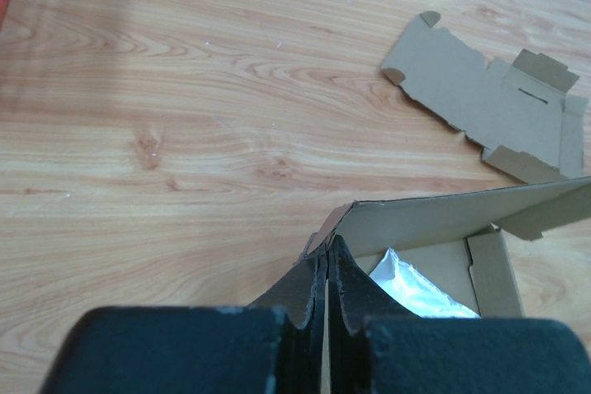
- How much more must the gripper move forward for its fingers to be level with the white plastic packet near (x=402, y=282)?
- 0.8 in
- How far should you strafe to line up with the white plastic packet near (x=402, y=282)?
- right by 1.8 in
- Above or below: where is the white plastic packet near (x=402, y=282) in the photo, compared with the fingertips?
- below
